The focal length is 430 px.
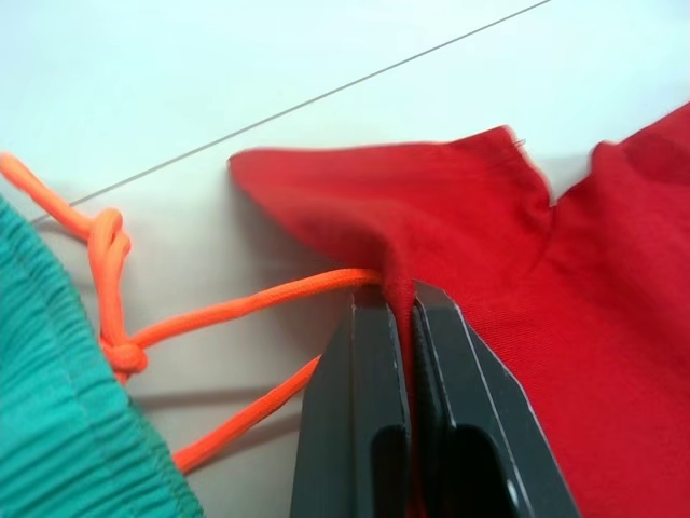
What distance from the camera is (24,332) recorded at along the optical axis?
0.262ft

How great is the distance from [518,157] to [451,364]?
11.9 centimetres

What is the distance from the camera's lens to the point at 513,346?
107 millimetres

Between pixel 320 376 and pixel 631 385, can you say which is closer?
pixel 320 376

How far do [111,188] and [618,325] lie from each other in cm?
17.1

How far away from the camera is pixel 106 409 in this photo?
2.71 inches

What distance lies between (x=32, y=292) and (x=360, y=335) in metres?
0.067

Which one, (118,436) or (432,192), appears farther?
(432,192)

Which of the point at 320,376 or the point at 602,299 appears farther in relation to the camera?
the point at 602,299

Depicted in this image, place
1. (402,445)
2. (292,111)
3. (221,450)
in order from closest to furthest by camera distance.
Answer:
(402,445), (221,450), (292,111)

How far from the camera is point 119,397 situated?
71mm

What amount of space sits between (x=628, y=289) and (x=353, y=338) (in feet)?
0.313

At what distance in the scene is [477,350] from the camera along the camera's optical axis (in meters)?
0.067

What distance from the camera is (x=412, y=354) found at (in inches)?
2.81

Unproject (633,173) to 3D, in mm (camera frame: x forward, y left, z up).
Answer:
(153, -105, 31)

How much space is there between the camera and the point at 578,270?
0.419ft

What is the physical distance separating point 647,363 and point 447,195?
0.074 metres

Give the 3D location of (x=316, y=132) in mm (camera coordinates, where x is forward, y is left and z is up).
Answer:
(186, 12, 55)

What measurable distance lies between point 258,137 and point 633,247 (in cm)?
14.4

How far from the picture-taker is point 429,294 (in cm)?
7.7

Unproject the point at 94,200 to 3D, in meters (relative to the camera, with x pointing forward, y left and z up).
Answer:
(0.149, 0.088, 0.020)

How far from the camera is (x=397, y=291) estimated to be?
0.077 metres

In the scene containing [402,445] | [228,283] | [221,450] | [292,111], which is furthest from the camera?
[292,111]
